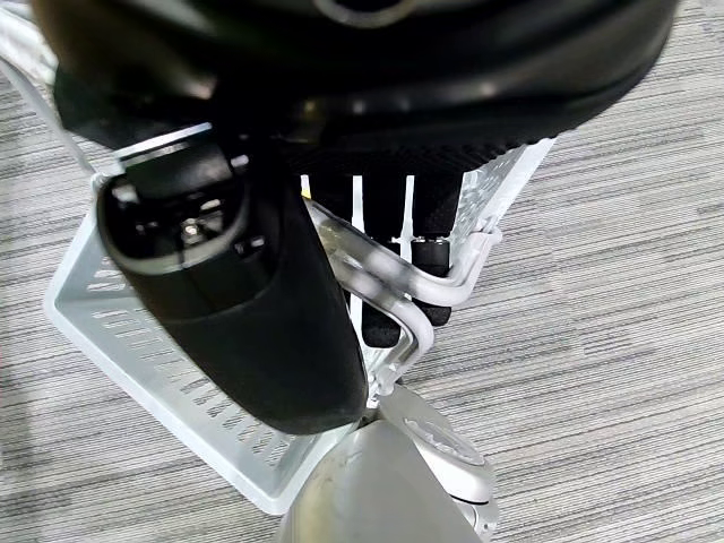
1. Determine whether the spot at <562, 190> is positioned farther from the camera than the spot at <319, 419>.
yep
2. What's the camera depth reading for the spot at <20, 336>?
581 millimetres
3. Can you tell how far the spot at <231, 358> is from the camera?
68 millimetres
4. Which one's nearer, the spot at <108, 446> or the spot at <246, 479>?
the spot at <246, 479>
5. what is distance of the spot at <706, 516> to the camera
536 millimetres
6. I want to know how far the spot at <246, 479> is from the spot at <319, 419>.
201 millimetres
